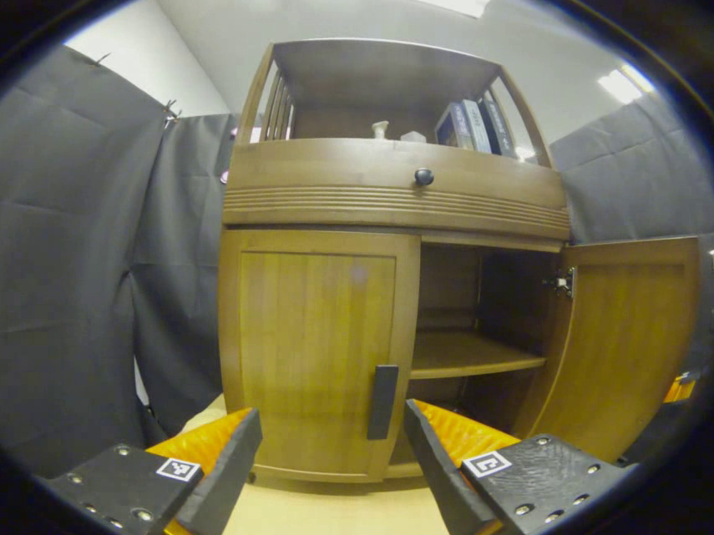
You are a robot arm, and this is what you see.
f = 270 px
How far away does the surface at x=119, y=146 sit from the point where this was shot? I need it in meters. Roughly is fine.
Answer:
0.63
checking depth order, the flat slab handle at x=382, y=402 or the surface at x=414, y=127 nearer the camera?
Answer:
flat slab handle at x=382, y=402
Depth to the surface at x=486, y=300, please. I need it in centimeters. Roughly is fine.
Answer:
70
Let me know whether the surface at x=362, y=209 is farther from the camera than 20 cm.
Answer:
Yes.
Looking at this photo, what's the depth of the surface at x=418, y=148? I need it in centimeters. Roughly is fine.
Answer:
38
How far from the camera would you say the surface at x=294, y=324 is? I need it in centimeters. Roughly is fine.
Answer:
36
